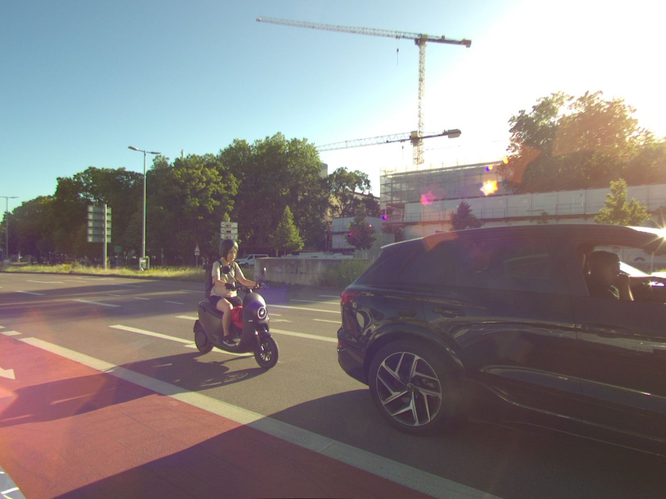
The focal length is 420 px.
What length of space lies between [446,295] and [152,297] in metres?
13.3

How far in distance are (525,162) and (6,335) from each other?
6031 centimetres

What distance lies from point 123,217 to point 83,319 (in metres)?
70.4

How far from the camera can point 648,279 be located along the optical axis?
11.5 ft

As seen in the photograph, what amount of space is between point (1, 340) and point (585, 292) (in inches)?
345

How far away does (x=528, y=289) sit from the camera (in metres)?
2.94

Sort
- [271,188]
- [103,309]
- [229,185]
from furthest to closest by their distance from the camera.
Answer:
[271,188], [229,185], [103,309]

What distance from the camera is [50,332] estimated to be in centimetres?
771

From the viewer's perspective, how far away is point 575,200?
4432 cm

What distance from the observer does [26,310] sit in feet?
36.2

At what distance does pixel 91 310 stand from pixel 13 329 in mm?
3081

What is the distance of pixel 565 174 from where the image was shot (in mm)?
61306

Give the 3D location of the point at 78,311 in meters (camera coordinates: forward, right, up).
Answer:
(10.91, -6.96, -1.64)

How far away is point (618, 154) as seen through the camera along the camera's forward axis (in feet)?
165

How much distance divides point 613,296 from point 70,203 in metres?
91.0

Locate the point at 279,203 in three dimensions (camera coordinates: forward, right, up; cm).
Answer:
(7389, -976, 807)

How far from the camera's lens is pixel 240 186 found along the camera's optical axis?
228 ft

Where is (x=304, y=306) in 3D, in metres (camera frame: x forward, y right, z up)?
(11.44, -0.81, -1.54)

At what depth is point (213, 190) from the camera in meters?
64.6

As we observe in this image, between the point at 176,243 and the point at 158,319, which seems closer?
the point at 158,319

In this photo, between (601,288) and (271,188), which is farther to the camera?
(271,188)

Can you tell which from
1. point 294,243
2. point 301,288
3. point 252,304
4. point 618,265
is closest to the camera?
point 618,265

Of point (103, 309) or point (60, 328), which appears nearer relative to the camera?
point (60, 328)
